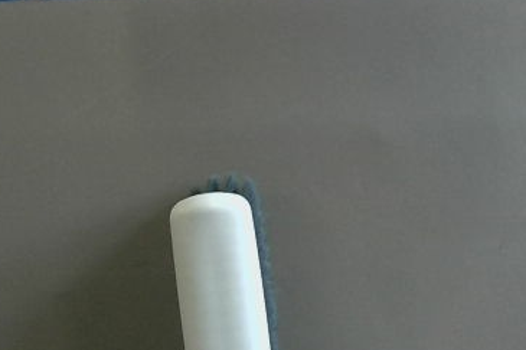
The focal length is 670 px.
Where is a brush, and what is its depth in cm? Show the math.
Pixel: (216, 225)
Opposite edges: (185, 349), (274, 339)
Span in pixels = √((274 − 185)² + (349 − 339)²) = 90 px
Actual span ≈ 4.3 cm
Depth = focal length × actual span ÷ span in pixels = 670 × 4.3 ÷ 90 = 32.0 cm
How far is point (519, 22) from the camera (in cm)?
35.1
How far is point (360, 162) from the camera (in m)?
0.356
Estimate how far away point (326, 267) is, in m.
0.358
